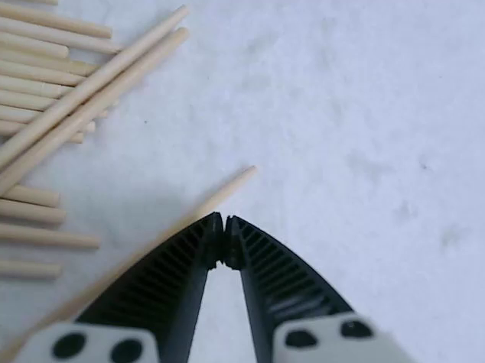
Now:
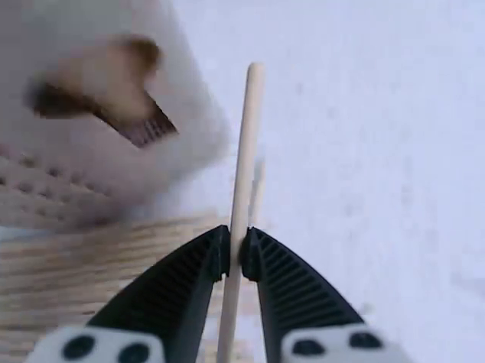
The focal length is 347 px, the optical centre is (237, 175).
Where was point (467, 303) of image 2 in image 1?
[369, 215]
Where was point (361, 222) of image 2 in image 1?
[272, 92]
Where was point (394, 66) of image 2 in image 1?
out of view
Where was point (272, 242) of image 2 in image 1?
on the gripper
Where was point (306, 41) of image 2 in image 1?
out of view
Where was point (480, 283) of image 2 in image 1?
[387, 195]
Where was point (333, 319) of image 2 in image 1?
on the gripper
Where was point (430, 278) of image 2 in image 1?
[336, 179]
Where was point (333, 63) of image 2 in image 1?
out of view
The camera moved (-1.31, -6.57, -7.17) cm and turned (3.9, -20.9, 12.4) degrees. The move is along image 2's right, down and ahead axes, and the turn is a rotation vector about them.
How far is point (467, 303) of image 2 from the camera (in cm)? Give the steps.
Same point in image 1: (369, 215)
Lens distortion: small
Without the rotation = (369, 215) rotated by (-3.9, 20.9, -12.4) degrees = (558, 199)
Shift in y = 199 - 303 = -104 px
Pixels from centre = 199 - 175 = 24 px
Depth = (focal length * move down - pixels from centre * move ahead) / shift = (347 * (-6.57) - 24 * (-7.17)) / (-104) = (-2279.79 - (-172.08)) / (-104) = -2107.71 / (-104) = 20.3 cm
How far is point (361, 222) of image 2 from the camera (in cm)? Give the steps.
Same point in image 1: (272, 92)
Lens distortion: small
Without the rotation = (272, 92) rotated by (-3.9, 20.9, -12.4) degrees = (390, 89)
Shift in y = 89 - 222 = -133 px
Pixels from centre = 89 - 175 = -86 px
Depth = (focal length * move down - pixels from centre * move ahead) / shift = (347 * (-6.57) - (-86) * (-7.17)) / (-133) = (-2279.79 - 616.62) / (-133) = -2896.41 / (-133) = 21.8 cm
